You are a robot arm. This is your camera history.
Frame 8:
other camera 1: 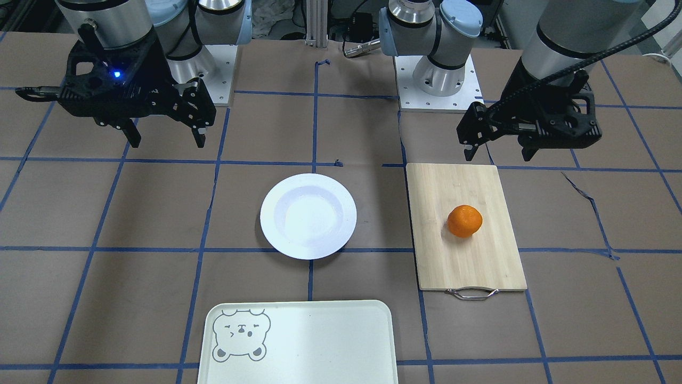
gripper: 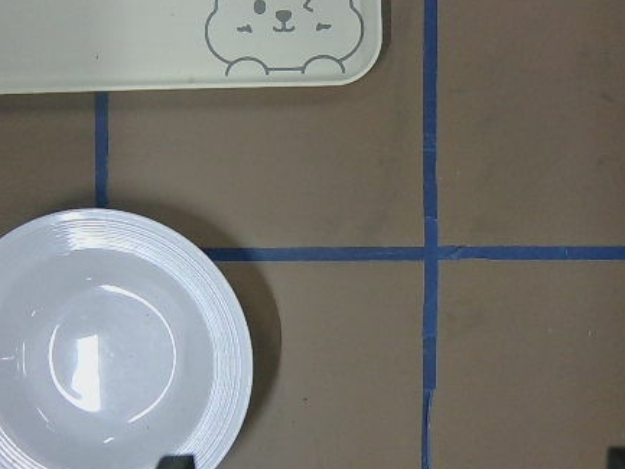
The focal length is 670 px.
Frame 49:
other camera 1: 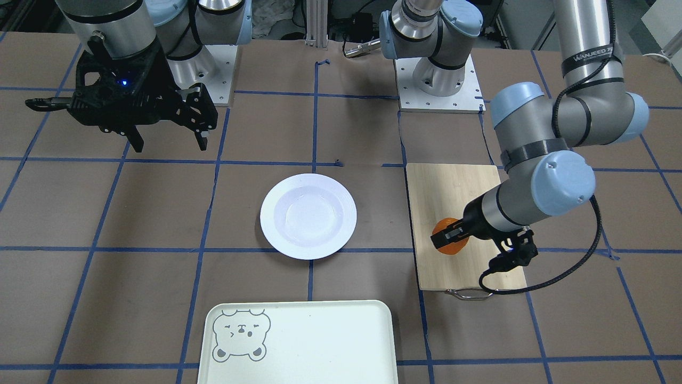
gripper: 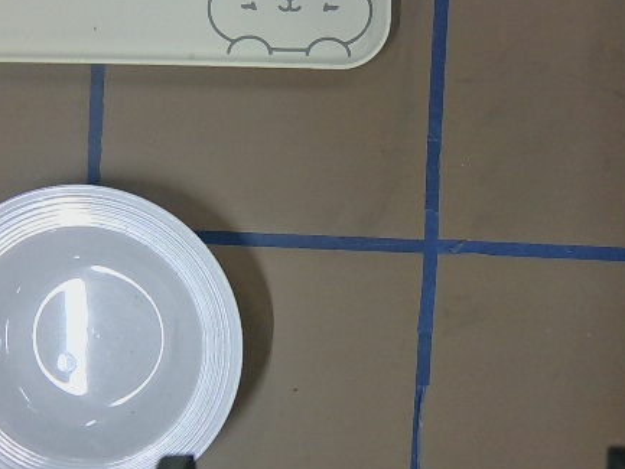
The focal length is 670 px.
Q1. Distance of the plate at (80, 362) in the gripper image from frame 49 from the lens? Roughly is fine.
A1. Somewhere near 50 cm.

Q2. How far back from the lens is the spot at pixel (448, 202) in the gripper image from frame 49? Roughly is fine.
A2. Roughly 48 cm from the viewpoint.

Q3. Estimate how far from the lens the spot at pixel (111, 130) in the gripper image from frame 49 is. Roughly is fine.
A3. Estimated at 49 cm.

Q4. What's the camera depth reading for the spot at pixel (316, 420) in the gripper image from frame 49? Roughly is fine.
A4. Looks like 50 cm.

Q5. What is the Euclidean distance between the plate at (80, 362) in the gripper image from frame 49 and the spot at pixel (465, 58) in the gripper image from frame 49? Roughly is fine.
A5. They're about 35 cm apart.

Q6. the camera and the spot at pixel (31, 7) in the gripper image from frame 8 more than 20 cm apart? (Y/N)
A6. Y

